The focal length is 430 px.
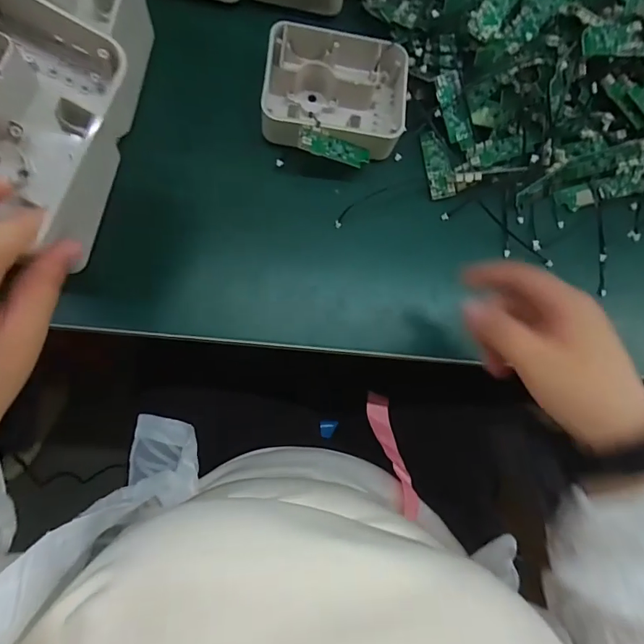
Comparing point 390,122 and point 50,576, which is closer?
point 50,576

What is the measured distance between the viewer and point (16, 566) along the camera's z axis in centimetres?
22.9

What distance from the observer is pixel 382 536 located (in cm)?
28.3

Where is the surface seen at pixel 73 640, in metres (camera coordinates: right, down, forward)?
(-0.111, 0.142, 0.191)

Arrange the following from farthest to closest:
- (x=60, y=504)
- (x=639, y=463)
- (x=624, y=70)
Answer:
(x=60, y=504) → (x=624, y=70) → (x=639, y=463)

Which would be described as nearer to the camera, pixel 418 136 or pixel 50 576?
pixel 50 576

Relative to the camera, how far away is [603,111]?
41.4cm

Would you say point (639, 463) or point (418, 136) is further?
point (418, 136)

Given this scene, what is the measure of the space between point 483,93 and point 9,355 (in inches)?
16.87

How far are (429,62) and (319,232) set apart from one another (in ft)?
0.661

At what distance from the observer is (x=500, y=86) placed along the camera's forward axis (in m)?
0.399

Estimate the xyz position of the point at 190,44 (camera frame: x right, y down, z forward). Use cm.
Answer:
(-12.7, -26.8, 41.6)

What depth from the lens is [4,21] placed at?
24.7 cm

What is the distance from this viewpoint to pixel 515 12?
391 millimetres

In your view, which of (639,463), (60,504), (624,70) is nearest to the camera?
(639,463)

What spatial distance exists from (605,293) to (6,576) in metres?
0.509

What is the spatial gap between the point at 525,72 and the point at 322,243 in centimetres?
24.2

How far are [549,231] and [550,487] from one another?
254 millimetres

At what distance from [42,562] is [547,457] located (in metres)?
0.318

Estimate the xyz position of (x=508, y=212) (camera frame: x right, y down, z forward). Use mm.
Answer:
(185, -109, 428)

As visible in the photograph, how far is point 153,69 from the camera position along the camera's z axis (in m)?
0.404

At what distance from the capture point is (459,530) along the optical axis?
0.464m

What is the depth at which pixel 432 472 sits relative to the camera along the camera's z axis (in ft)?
1.633
